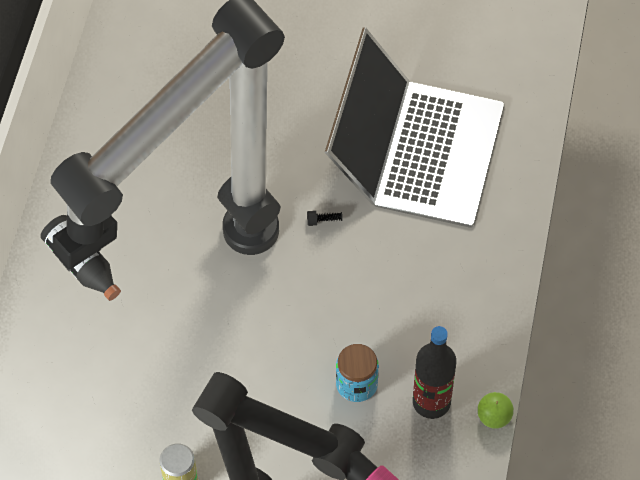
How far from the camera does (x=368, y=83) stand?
12.768ft

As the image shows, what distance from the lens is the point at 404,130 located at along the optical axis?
3968mm

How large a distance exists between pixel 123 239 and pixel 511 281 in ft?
2.631

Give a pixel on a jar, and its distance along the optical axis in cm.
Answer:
(357, 373), 359.0 cm

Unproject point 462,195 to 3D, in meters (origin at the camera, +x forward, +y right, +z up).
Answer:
(3.890, 0.297, 0.093)

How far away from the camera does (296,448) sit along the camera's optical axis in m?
3.154

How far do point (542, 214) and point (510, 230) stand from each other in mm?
78

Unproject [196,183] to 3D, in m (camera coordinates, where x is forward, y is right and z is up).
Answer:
(3.922, -0.259, 0.119)

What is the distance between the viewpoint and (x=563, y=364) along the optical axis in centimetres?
457.5

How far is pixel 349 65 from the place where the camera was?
4.065 meters

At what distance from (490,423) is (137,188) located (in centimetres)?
90.3

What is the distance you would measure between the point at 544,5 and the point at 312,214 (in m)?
0.752

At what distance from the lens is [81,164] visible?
325.0 cm

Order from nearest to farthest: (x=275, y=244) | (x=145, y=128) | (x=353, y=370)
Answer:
(x=145, y=128) → (x=353, y=370) → (x=275, y=244)

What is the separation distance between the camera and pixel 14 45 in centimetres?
416.7

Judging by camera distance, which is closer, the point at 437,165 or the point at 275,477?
the point at 275,477

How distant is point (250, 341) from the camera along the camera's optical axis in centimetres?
374.3

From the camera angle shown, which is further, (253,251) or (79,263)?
(253,251)

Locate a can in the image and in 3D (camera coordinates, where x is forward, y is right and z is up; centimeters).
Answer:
(178, 463), at (348.5, -26.4, -41.7)
